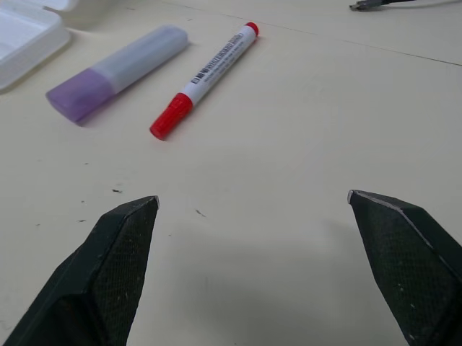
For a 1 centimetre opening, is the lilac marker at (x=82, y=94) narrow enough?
no
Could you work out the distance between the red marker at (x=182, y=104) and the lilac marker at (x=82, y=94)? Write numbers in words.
seven centimetres
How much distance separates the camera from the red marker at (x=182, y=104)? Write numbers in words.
nineteen centimetres
